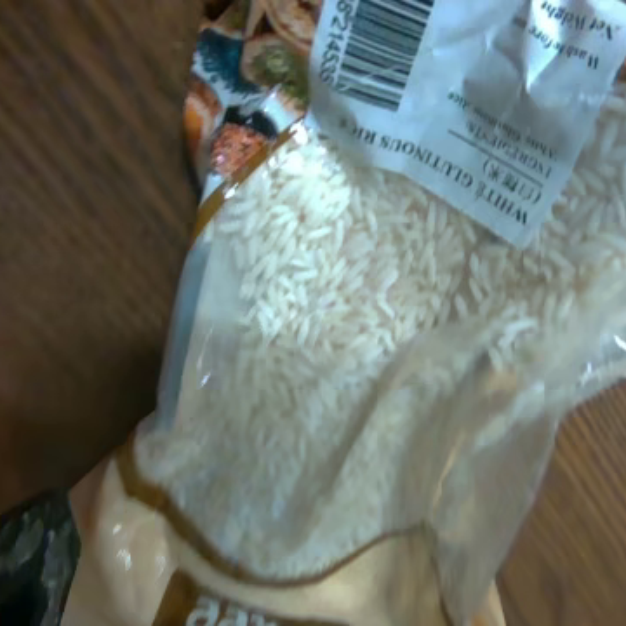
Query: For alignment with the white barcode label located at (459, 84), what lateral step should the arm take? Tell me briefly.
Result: About 1.4 centimeters to the right.
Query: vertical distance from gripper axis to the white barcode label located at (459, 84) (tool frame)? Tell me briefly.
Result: The white barcode label located at (459, 84) is 6.7 centimeters up.
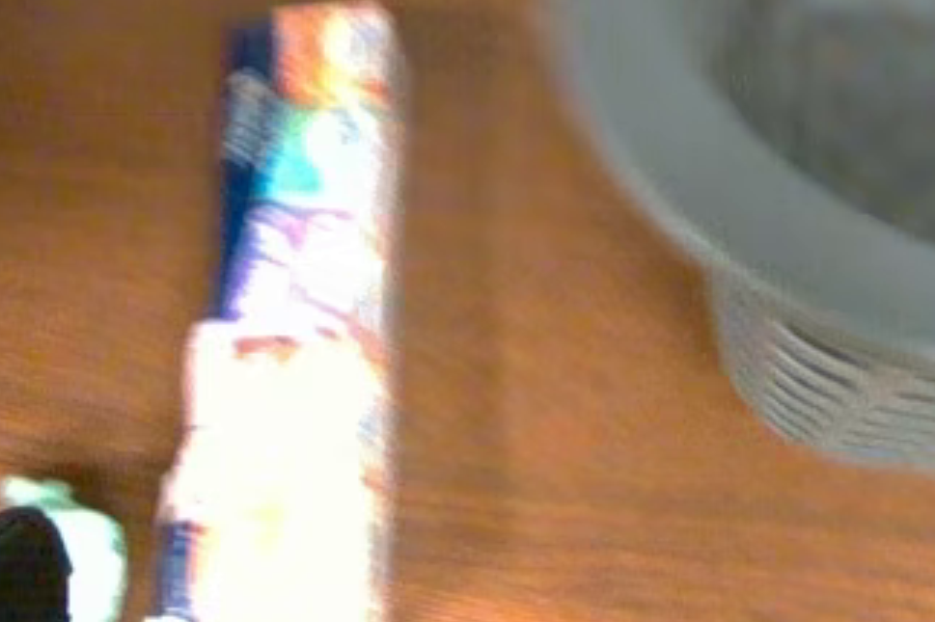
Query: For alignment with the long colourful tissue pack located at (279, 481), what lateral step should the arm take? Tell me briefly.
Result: About 11.2 centimeters to the left.
